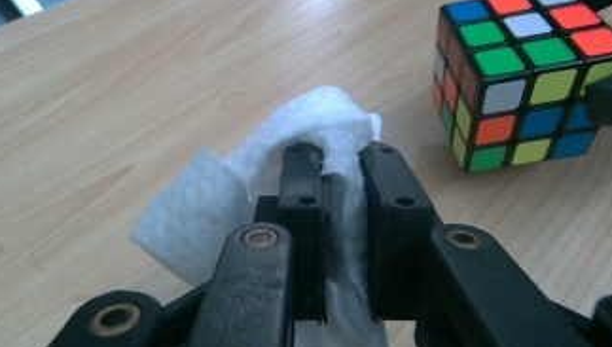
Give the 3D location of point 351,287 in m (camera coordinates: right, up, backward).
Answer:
(0.010, -0.024, -0.088)

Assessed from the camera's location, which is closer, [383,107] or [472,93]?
[472,93]

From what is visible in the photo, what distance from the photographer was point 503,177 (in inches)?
8.76

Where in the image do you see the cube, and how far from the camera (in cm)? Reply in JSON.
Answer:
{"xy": [527, 76], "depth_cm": 15.3}

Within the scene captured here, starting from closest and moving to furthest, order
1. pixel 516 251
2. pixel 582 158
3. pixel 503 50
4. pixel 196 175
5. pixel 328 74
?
1. pixel 196 175
2. pixel 503 50
3. pixel 516 251
4. pixel 582 158
5. pixel 328 74

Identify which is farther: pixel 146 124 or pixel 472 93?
pixel 146 124

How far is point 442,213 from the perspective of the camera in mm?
209

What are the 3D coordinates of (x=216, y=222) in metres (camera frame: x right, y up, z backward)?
(-0.022, -0.012, -0.101)

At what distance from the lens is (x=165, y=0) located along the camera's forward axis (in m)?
0.33

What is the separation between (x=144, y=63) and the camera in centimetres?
28.0

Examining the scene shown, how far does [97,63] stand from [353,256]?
26.5 cm

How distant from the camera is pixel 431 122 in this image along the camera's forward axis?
24.6 cm

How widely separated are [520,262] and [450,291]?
0.504ft

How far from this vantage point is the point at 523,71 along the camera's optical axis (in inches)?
6.01

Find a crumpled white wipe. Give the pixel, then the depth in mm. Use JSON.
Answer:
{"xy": [334, 124], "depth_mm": 95}

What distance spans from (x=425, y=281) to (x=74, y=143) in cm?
22.8

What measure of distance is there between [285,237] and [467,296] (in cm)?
2.9

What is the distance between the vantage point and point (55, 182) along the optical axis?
22.1 centimetres

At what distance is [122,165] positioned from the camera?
0.23 meters
